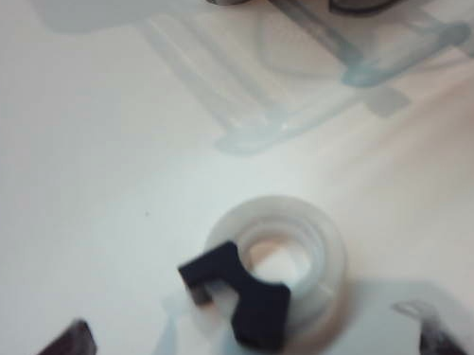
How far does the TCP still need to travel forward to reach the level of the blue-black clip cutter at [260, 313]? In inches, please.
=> 1.1 inches
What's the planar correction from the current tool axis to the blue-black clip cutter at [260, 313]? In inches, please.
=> left by 0.1 inches, then down by 1.0 inches
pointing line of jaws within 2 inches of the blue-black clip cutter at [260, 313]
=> yes
